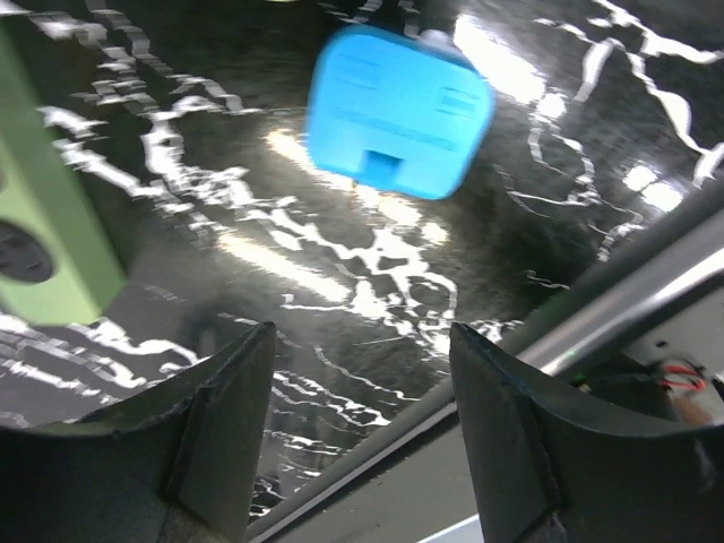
Operator: Quick one: the spot at pixel (128,147) nearer the lens than the spot at pixel (241,53)?
Robot: Nope
Operator: Quick one: the spot at pixel (446,109) nearer the lens than the spot at pixel (489,344)?
Robot: Nope
Operator: Measure the straight-line distance from the spot at pixel (229,54) to the spot at pixel (455,161).
Robot: 3.8 inches
Operator: How far into the scene is the spot at pixel (455,161), counting from the camera?
Robot: 6.9 inches
Operator: What's the distance to the spot at pixel (398,117) from the camera position?
Robot: 6.5 inches
Operator: distance from camera to the spot at pixel (229,54)?
Robot: 6.6 inches
